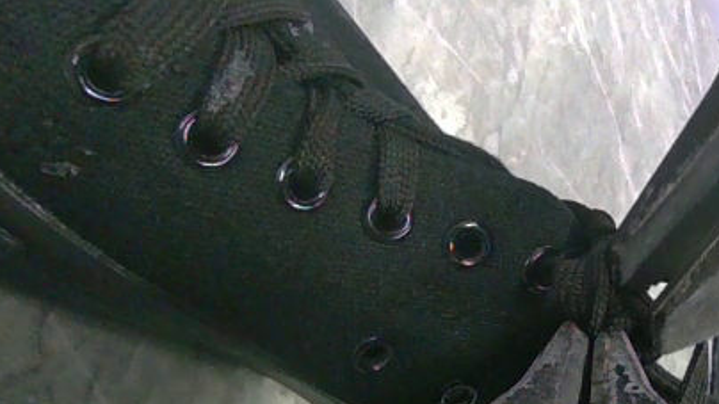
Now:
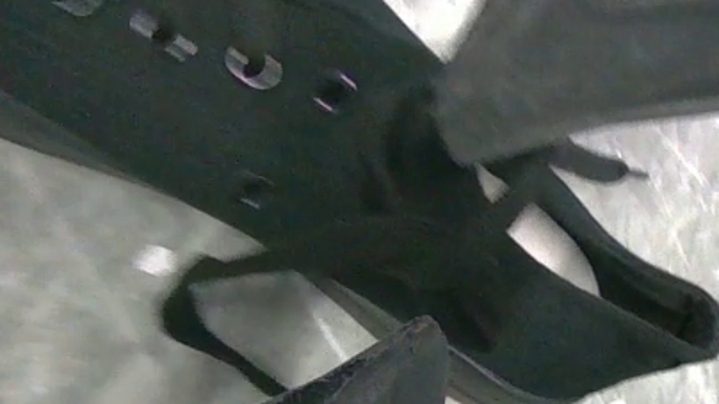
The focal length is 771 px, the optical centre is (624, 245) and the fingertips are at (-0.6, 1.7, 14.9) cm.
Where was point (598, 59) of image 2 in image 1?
out of view
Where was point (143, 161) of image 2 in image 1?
[268, 334]
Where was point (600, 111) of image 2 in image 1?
out of view
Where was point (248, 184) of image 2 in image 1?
[369, 348]
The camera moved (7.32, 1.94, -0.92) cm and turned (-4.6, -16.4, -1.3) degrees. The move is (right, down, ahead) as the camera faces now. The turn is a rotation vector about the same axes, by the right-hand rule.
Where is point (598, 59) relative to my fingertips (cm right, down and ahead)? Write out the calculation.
In image 1: out of view, so can't triangulate
Depth by eye ~ 13.2 cm
Right of the camera = (x - centre x) * depth / focal length = (598 - 624) * 13.2 / 771 = -0.4 cm
Down from the camera = (y - centre y) * depth / focal length = (59 - 245) * 13.2 / 771 = -3.2 cm
Offset = (right, down, depth) - fingertips = (-0.4, -3.2, 13.2) - (-0.6, 1.7, 14.9) = (0.2, -4.9, -1.7) cm
Between the fingers? no
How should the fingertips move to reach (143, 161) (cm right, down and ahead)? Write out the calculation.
In image 1: (268, 334)
Lens distortion: small
Without the rotation = (268, 334) rotated by (4.6, 16.4, 1.3) degrees = (511, 262)
Disparity in x = 511 - 143 = 368 px
Pixels from centre = 511 - 624 = -113 px
Depth = (focal length * move right - pixels from centre * move ahead) / disparity = (771 * 7.32 - (-113) * (-0.92)) / 368 = (5643.72 - 103.96) / 368 = 5539.76 / 368 = 15.1 cm
Right of the camera = (x - centre x) * depth / focal length = (143 - 624) * 15.1 / 771 = -9.4 cm
Down from the camera = (y - centre y) * depth / focal length = (161 - 245) * 15.1 / 771 = -1.6 cm
Offset = (right, down, depth) - fingertips = (-9.4, -1.6, 15.1) - (-0.6, 1.7, 14.9) = (-8.8, -3.3, 0.2) cm
Between the fingers? no
